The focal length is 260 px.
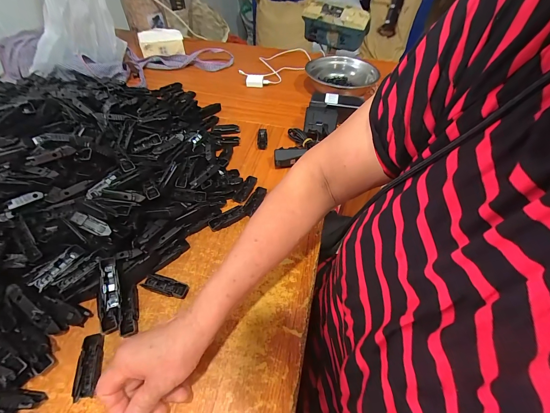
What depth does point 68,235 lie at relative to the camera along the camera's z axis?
0.375m

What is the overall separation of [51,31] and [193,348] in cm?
85.9

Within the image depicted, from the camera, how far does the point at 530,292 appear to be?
13.7 cm

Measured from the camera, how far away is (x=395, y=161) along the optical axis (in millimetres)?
235

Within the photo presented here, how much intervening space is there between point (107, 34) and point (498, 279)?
97.9 centimetres

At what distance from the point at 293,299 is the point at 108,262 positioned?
26.3 cm

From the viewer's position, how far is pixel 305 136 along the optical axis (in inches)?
22.54

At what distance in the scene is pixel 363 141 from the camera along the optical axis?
24.8 centimetres

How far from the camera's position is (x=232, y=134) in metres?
0.606

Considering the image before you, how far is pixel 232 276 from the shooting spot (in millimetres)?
287

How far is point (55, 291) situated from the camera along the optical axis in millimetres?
345

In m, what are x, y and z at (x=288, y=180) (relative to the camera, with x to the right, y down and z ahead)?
(0.016, -0.032, 0.322)

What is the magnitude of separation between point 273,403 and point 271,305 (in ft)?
0.361

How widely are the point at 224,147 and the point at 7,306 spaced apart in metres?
0.417

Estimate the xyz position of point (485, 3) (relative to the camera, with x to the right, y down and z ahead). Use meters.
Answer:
(0.127, -0.122, 0.158)

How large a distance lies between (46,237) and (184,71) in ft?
2.167

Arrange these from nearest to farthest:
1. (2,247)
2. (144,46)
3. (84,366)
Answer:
(84,366)
(2,247)
(144,46)

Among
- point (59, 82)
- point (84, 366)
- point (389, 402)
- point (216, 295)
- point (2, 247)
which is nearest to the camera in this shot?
point (389, 402)

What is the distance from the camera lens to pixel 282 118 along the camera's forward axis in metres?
0.656

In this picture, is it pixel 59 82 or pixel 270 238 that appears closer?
pixel 270 238

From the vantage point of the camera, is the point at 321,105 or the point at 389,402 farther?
the point at 321,105

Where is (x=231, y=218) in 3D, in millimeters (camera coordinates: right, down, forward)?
(-75, 21, 452)

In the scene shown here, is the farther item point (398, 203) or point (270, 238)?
point (270, 238)
